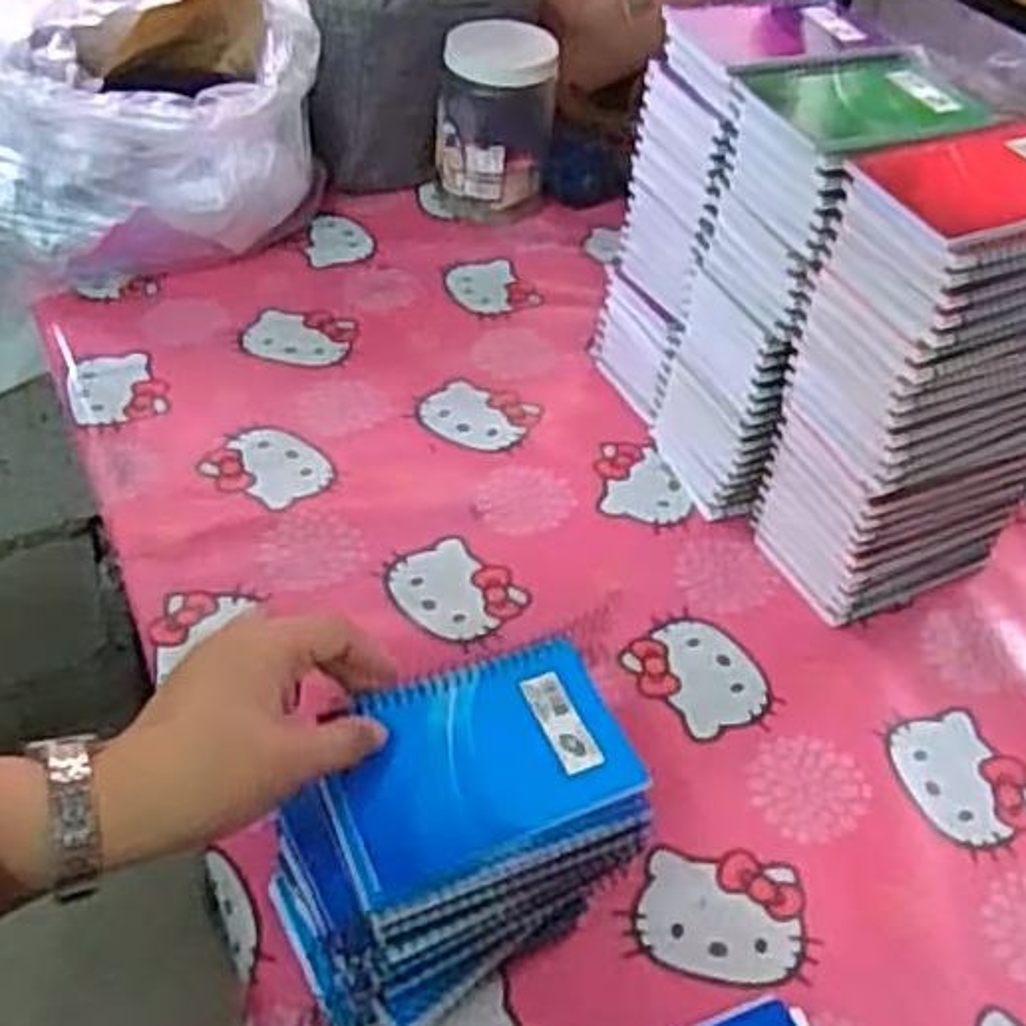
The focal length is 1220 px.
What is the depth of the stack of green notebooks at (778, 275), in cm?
78.7
